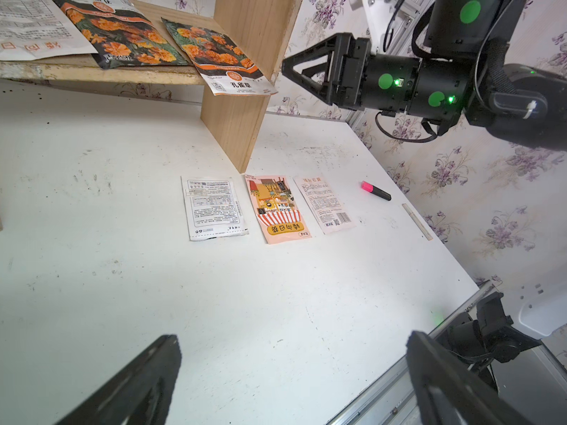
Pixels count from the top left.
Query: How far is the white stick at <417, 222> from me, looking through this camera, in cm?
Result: 72.5 centimeters
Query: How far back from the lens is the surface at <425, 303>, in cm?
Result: 54.2 centimeters
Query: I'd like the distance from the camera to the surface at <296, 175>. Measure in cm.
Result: 63.8 centimeters
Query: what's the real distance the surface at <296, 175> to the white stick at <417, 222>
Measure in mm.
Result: 410 millimeters
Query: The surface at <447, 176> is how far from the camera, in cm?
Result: 76.7 centimeters
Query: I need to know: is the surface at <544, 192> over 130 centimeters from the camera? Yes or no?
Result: no
